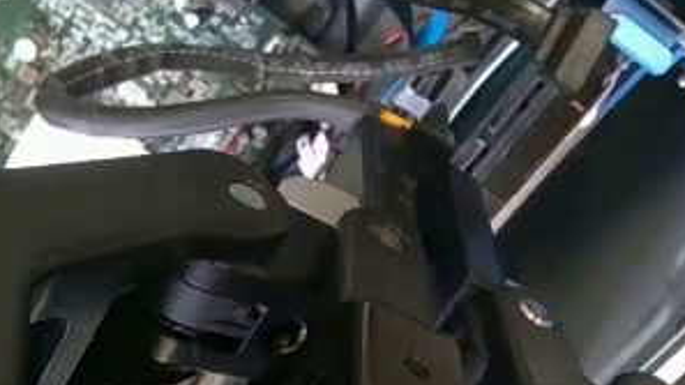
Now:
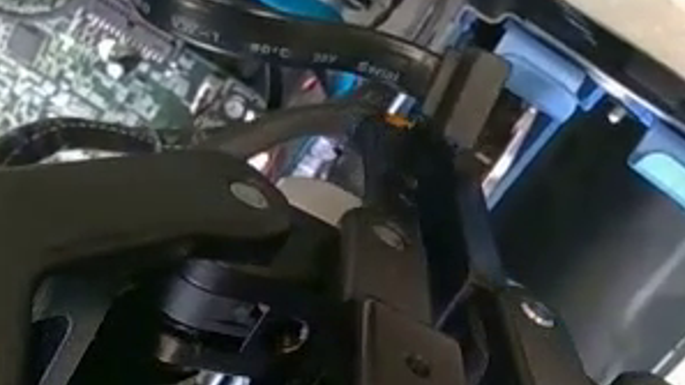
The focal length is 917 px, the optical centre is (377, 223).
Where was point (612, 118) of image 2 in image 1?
[681, 83]
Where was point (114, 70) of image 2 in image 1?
[190, 20]
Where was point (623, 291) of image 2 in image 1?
[675, 241]
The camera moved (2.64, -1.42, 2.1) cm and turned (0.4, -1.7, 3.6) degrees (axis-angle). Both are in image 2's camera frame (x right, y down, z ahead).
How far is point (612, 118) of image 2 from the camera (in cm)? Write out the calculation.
Same point in image 1: (681, 83)
Lens distortion: small
With the camera's turn undone = (681, 83) rotated by (-0.4, 1.7, -3.6) degrees = (702, 68)
Parallax in x = 702 - 612 = 90 px
Pixels from centre = 702 - 377 = 325 px
Depth = (focal length * move right - pixels from centre * move ahead) / parallax = (917 * 2.64 - 325 * 2.1) / 90 = (2420.88 - 682.5) / 90 = 1738.38 / 90 = 19.3 cm
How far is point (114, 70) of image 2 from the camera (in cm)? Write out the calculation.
Same point in image 1: (190, 20)
Lens distortion: small
With the camera's turn undone = (190, 20) rotated by (-0.4, 1.7, -3.6) degrees = (206, 39)
Parallax in x = 206 - 114 = 92 px
Pixels from centre = 206 - 377 = -171 px
Depth = (focal length * move right - pixels from centre * move ahead) / parallax = (917 * 2.64 - (-171) * 2.1) / 92 = (2420.88 - (-359.1)) / 92 = 2779.98 / 92 = 30.2 cm
